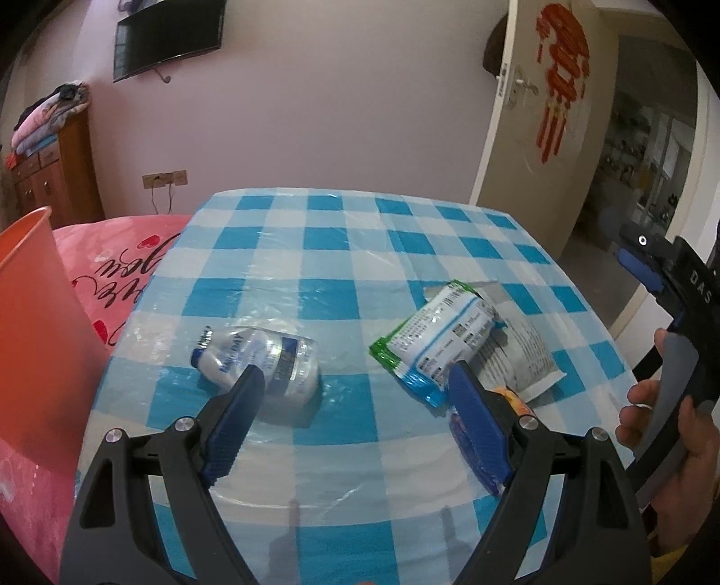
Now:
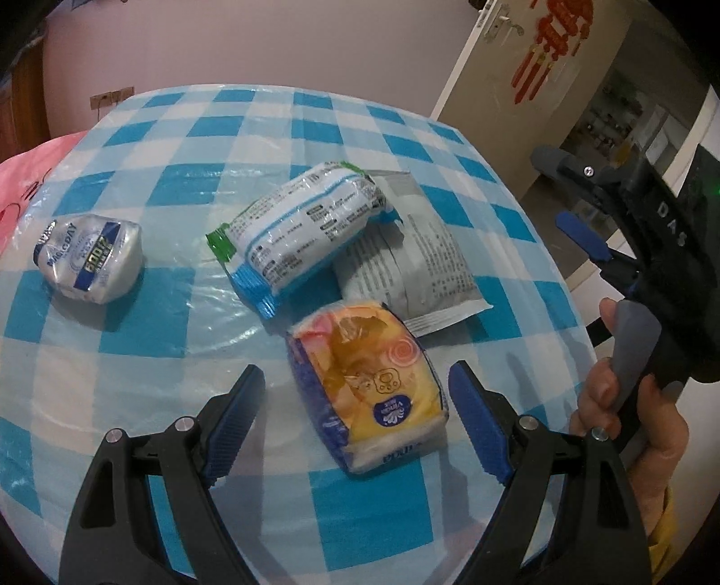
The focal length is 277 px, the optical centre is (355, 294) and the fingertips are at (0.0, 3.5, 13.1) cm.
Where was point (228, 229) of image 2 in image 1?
[390, 343]
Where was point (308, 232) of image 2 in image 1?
[457, 345]
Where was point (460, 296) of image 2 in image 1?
[546, 371]
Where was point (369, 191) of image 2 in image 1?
[488, 310]
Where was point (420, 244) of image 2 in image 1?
[518, 340]
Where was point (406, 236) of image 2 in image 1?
[508, 336]
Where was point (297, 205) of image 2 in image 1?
[445, 325]
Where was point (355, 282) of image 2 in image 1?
[484, 374]
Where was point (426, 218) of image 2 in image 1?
[518, 319]
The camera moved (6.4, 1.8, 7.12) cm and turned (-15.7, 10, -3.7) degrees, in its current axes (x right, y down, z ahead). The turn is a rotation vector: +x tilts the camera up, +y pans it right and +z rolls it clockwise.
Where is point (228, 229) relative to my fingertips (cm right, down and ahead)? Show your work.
In image 1: (390, 343)
Lens distortion: too large to triangulate
Depth ~ 14.9 cm
Right of the camera ~ -7.6 cm
Down from the camera ~ -3.9 cm
Offset = (right, down, depth) - fingertips = (-7.6, -3.9, 14.9) - (0.0, 3.5, 13.1) = (-7.6, -7.4, 1.8) cm
Would the fingertips close on that exact spot? no
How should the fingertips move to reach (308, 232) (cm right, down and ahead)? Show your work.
In image 1: (457, 345)
Lens distortion: too large to triangulate
Depth ~ 13.7 cm
Right of the camera = (x - centre x) * depth / focal length = (308 - 355) * 13.7 / 277 = -2.3 cm
Down from the camera = (y - centre y) * depth / focal length = (232 - 294) * 13.7 / 277 = -3.1 cm
Offset = (right, down, depth) - fingertips = (-2.3, -3.1, 13.7) - (0.0, 3.5, 13.1) = (-2.3, -6.6, 0.6) cm
Would the fingertips close on that exact spot? no
